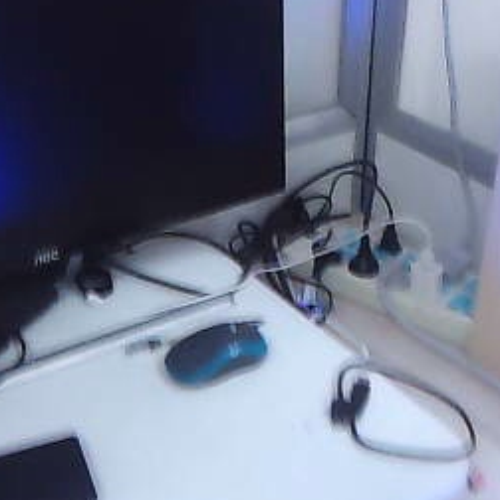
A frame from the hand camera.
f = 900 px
Prompt: With the plug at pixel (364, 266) as reference, answer right or left: where is the mouse in the image?
Response: left

Prompt: Compared with 8 cm, is the mouse narrower? True or false?
Response: true

Prompt: Should the mouse go down or up in the frame in order to reach the plug?
Response: up

